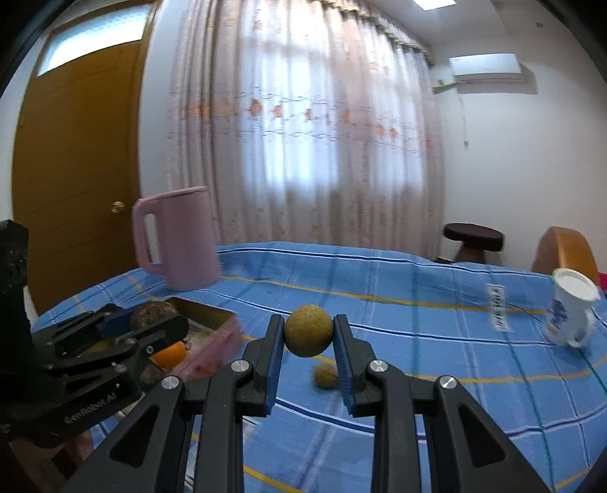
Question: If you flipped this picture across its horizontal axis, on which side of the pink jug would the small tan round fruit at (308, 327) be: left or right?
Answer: right

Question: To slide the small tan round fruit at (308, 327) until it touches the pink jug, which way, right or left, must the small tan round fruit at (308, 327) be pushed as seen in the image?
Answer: left

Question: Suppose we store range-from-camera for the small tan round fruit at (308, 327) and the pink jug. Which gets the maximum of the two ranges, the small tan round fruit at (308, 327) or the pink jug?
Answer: the pink jug

